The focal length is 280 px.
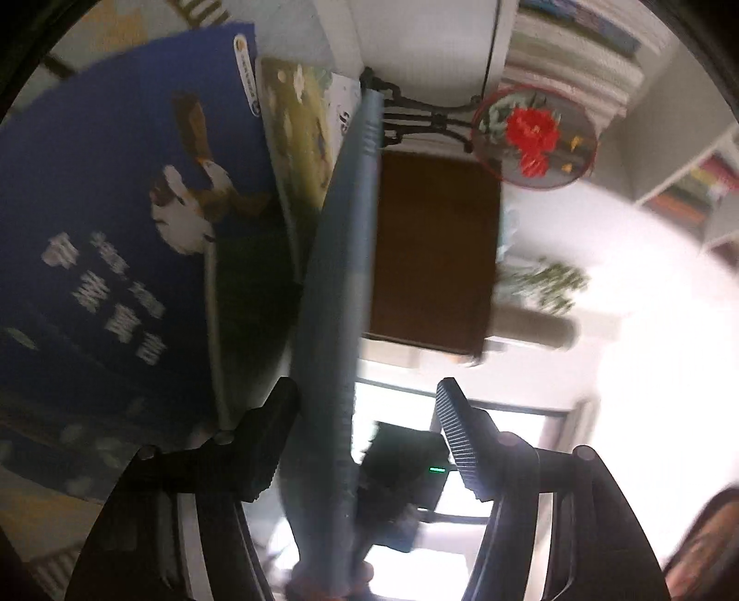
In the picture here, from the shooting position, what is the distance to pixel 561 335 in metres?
0.450

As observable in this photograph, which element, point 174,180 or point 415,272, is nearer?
point 174,180

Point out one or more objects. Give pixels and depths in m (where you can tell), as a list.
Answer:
- dark blue book [116, 241]
- dark wooden board [434, 250]: 0.468 m
- black stand [438, 121]: 0.354 m

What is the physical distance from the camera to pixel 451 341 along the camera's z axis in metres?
0.442

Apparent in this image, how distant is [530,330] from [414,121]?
414 millimetres

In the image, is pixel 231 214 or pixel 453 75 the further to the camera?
pixel 453 75

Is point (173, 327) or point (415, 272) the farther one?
point (415, 272)

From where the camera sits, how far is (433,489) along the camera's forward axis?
0.217 meters

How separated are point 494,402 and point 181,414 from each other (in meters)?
1.934

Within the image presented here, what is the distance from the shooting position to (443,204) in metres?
0.479

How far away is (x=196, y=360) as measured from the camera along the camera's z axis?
0.121 meters

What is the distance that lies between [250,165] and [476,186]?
459 millimetres

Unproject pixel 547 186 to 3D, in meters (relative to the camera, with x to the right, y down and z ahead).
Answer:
(0.318, -0.214, 0.389)

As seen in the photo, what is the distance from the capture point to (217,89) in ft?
0.296

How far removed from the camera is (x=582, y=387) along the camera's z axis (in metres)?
1.515

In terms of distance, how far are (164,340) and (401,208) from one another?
1.514ft

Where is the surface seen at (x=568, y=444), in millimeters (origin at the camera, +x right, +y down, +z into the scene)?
(1553, 1050, 1581)

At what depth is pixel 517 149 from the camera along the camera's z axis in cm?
34.9
